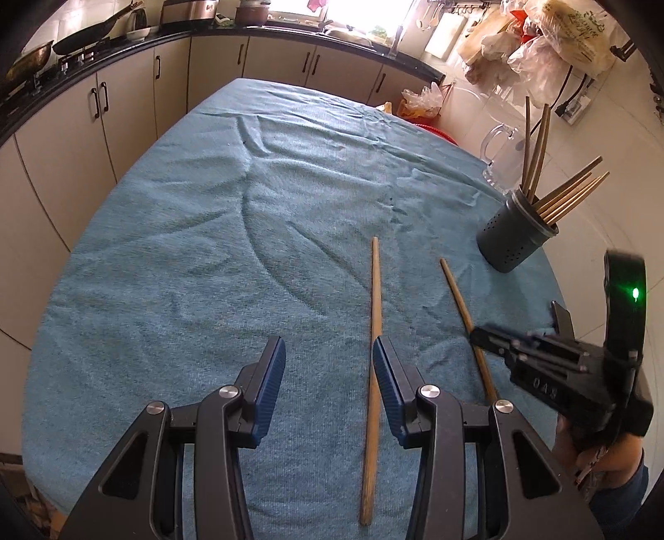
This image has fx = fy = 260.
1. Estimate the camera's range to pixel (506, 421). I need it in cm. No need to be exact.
5 centimetres
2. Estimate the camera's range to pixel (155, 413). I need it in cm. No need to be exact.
6 centimetres
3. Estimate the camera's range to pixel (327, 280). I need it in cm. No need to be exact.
20 centimetres
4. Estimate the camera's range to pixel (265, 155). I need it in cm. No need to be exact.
26 centimetres
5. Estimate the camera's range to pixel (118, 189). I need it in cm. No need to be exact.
18 centimetres
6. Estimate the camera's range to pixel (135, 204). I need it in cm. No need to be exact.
18 centimetres
